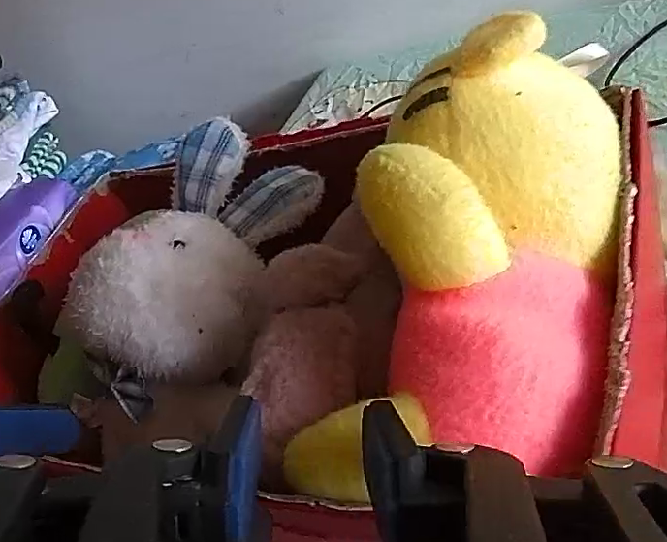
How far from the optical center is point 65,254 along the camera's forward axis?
1.206ft

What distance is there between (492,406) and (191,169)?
18.8 cm

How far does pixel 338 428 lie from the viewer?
6.73 inches

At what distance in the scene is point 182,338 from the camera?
0.837 ft

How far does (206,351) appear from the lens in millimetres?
260

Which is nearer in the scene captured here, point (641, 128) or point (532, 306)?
point (532, 306)

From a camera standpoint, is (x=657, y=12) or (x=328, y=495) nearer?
(x=328, y=495)

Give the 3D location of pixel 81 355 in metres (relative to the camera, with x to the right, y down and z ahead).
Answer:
(-0.113, 0.039, 0.312)

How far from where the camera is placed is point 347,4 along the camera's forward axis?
713mm

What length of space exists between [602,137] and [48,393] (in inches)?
10.17

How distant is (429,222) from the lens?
185 mm

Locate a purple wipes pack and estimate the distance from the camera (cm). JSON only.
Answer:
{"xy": [14, 237], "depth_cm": 64.6}

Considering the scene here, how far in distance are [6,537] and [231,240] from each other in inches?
8.46

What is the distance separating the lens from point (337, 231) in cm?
29.0

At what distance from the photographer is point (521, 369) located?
167 millimetres

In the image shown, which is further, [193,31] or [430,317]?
[193,31]

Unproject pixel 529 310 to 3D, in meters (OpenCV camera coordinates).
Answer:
(0.051, 0.011, 0.185)

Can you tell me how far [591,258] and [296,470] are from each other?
0.335 feet
